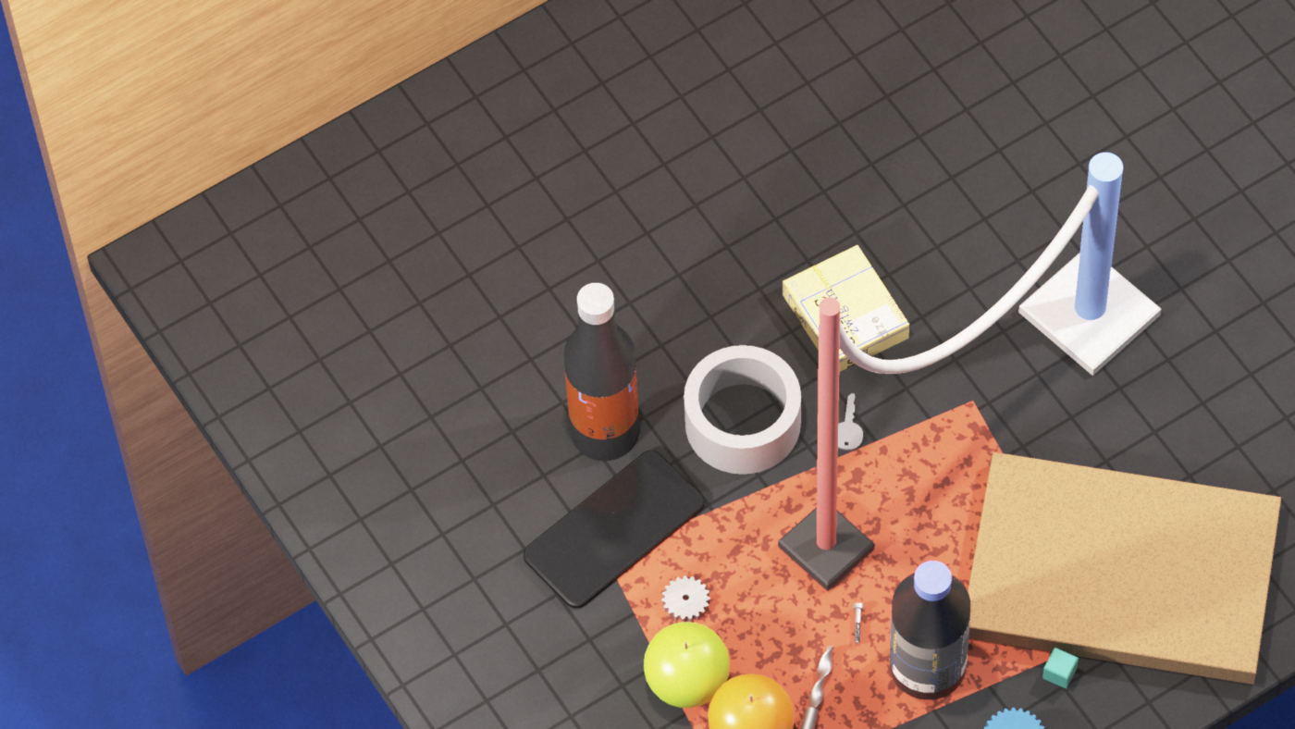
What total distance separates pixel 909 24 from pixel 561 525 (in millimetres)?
597

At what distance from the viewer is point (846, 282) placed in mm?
4149

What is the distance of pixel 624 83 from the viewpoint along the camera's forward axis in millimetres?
4285

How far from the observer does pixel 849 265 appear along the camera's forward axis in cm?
415.8

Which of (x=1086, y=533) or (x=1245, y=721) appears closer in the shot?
(x=1086, y=533)

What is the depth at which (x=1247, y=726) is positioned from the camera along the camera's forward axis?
491.1cm

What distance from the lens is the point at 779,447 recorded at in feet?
13.354

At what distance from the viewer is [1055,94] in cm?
426.7

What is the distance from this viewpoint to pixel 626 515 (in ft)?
13.337

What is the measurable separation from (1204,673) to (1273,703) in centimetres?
96.4

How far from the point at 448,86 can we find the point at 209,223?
0.252 meters

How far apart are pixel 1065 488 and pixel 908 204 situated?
32.3cm

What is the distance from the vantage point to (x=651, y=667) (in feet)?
12.953

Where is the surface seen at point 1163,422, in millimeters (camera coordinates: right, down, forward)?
(446, 50, 4104)

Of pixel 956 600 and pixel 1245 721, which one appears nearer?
pixel 956 600

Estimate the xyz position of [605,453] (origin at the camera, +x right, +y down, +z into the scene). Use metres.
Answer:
(-0.036, 0.077, 4.089)

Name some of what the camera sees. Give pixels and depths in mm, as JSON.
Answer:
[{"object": "bolt", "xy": [857, 624], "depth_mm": 4011}, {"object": "key", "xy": [849, 429], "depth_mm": 4105}]
